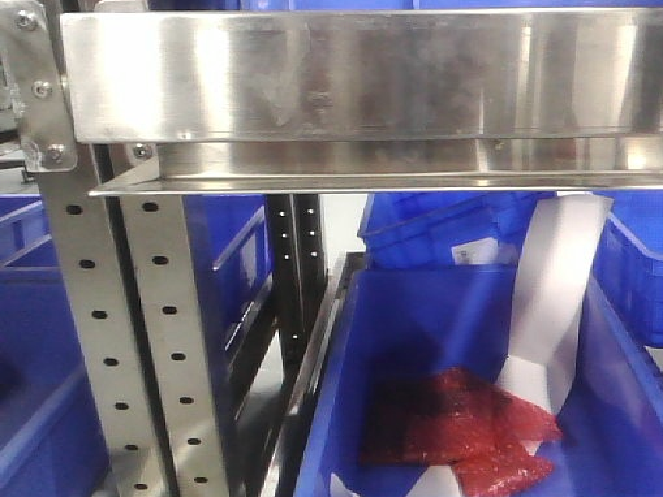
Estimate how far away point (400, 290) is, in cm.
97.1
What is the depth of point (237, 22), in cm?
33.8
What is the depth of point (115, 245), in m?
0.523
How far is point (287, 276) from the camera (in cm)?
133.2
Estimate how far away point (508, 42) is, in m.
0.340
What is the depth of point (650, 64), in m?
0.344
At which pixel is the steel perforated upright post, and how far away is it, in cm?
(169, 292), 55.1 cm
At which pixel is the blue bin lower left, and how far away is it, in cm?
(44, 393), 98.8 cm
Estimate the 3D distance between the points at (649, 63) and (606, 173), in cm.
7.3
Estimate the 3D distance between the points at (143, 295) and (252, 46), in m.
0.311
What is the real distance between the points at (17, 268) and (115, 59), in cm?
84.0
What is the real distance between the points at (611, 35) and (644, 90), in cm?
3.5
